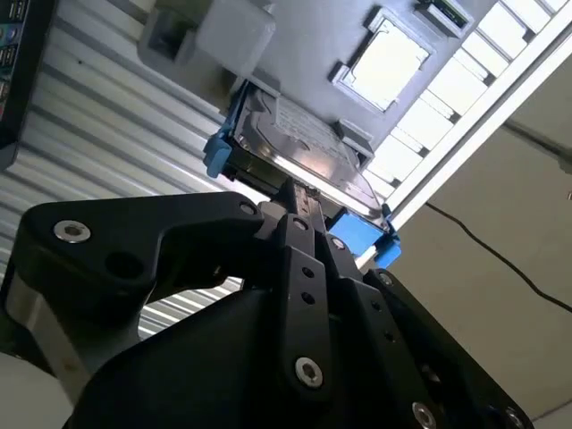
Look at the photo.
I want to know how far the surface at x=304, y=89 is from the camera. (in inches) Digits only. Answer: 11.7
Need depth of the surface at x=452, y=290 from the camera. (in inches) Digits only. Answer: 60.2
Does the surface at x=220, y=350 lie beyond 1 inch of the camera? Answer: Yes.
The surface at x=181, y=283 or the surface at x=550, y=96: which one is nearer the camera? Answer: surface at x=181, y=283
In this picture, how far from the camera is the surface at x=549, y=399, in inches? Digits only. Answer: 79.8
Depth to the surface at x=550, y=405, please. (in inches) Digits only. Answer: 81.3
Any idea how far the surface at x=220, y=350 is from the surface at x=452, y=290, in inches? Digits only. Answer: 65.6
